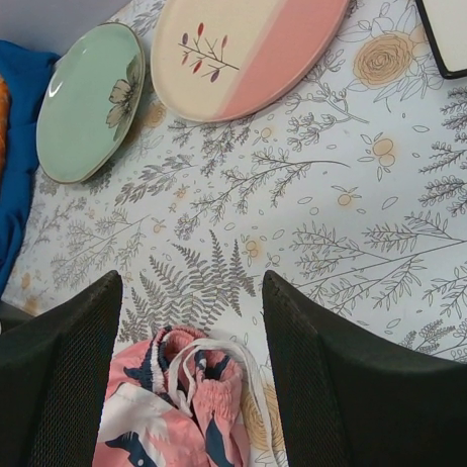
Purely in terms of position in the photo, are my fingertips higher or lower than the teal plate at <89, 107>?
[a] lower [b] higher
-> [a] lower
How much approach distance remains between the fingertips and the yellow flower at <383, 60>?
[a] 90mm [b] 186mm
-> [b] 186mm
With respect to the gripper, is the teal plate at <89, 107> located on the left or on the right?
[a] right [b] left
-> [b] left
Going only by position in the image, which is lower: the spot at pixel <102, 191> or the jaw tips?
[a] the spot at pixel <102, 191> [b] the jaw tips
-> [b] the jaw tips
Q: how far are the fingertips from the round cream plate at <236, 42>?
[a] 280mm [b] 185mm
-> [a] 280mm
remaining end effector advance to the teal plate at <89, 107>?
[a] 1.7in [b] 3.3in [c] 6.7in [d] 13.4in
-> [d] 13.4in
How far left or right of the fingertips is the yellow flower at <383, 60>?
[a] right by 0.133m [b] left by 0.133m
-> [a] right by 0.133m
